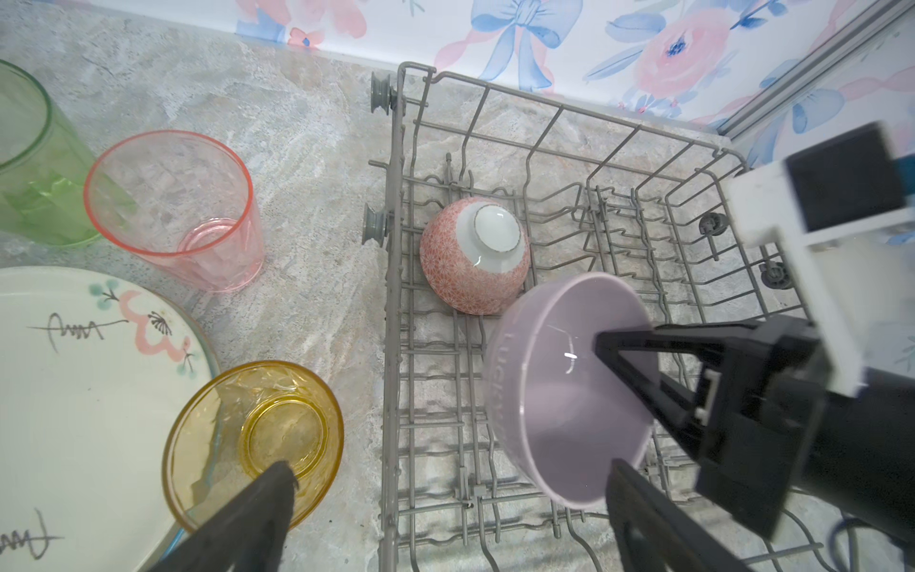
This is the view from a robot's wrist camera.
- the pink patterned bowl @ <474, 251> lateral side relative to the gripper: Right.
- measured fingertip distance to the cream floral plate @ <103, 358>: 25.1 cm.
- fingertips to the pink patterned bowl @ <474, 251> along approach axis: 20.6 cm.
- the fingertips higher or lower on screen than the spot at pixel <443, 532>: Higher.
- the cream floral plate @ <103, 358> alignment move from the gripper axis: Left 22.3 cm, then down 4.0 cm.
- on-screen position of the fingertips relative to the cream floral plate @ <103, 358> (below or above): Below.
